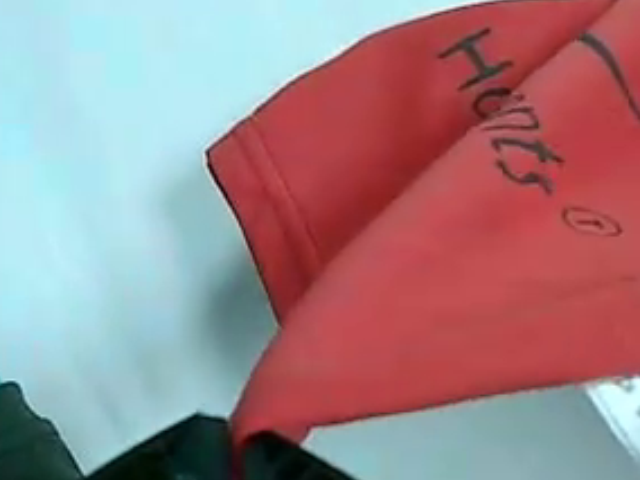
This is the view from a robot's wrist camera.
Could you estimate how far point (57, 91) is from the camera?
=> Estimated at 38.2 cm.
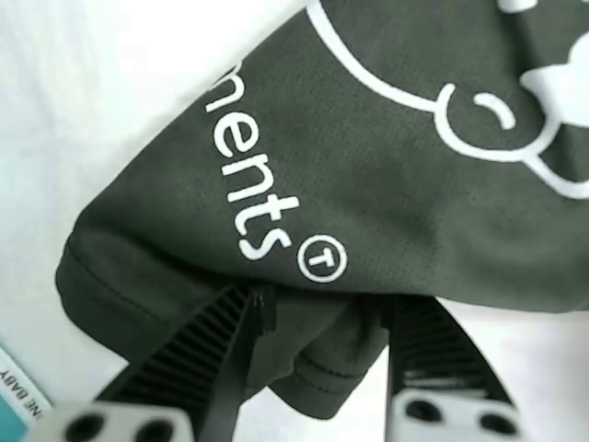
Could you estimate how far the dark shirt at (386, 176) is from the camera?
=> Estimated at 10.7 cm.
